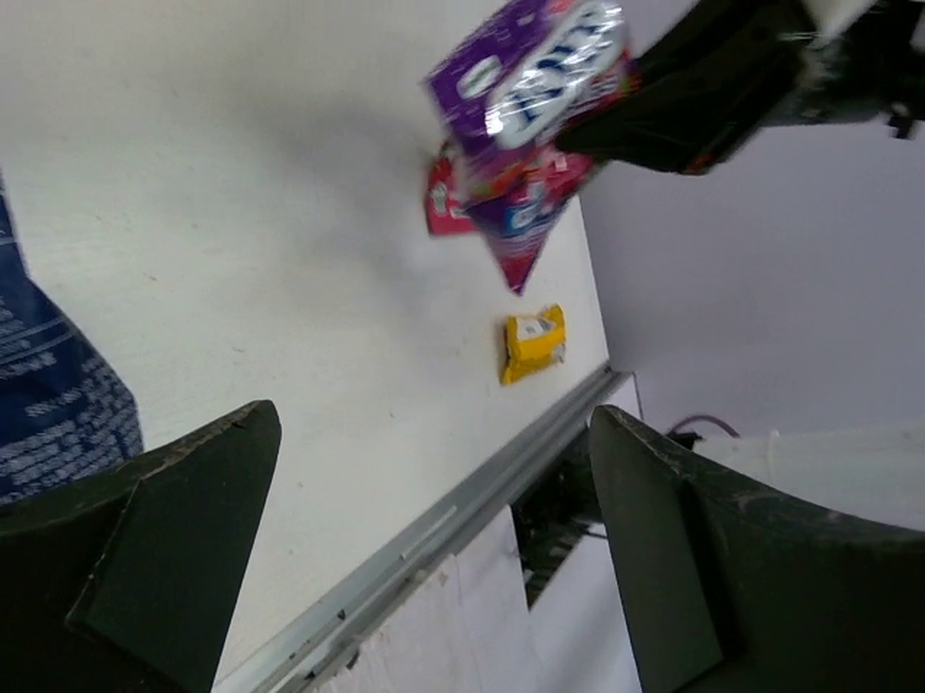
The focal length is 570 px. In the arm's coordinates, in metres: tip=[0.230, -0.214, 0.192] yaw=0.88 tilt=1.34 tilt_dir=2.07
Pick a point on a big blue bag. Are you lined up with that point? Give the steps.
Big blue bag: at (68, 412)
Spot straight below the gripper: (98, 443)
Gap right in the picture ≈ -0.038 m
Gap up in the picture ≈ 0.005 m
Picture right, in the arm's axes = (cos(yaw), sin(yaw)) = (cos(0.88), sin(0.88)) = (0.637, 0.771)
Picture up, in the arm's axes = (-sin(yaw), cos(yaw)) = (-0.771, 0.637)
Move = gap right · picture right + gap up · picture up = -0.038 · (0.637, 0.771) + 0.005 · (-0.771, 0.637) = (-0.028, -0.026) m
Goal = tip + move = (0.230, -0.214) + (-0.028, -0.026) = (0.202, -0.240) m
Distance to move = √((-0.028)² + (-0.026)²) = 0.038 m
Lined up (within 0.02 m)? 0.038 ≥ 0.02, so no
